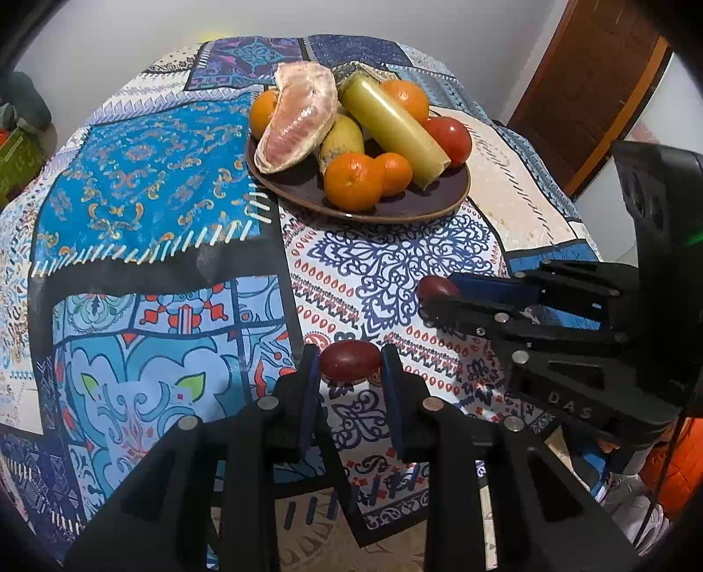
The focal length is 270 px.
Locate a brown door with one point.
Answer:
(593, 88)

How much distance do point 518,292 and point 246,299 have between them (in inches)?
6.02

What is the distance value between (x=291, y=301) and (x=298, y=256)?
0.029 m

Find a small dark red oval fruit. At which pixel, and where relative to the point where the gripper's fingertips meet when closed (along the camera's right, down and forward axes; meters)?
(350, 362), offset (-0.001, -0.002, -0.019)

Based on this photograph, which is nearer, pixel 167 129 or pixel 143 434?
pixel 143 434

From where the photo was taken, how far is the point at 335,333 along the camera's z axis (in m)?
0.142

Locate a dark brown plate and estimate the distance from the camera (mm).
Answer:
(396,216), 168 mm

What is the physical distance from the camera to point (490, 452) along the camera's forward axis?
62 millimetres

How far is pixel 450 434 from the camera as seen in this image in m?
0.064

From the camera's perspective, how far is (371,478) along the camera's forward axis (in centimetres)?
10.2

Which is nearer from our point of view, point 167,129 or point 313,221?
point 313,221

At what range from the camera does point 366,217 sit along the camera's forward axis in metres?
0.161

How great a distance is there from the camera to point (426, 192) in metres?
0.203

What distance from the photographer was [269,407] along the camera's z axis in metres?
0.076

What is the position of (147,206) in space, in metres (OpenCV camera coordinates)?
(-0.156, -0.059, 0.156)

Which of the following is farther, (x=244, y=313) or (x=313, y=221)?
(x=313, y=221)

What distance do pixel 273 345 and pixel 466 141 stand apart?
0.216 m

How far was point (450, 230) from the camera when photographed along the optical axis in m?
0.197

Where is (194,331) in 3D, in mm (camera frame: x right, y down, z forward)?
(-86, 26, 127)

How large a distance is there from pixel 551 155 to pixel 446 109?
1.742 meters
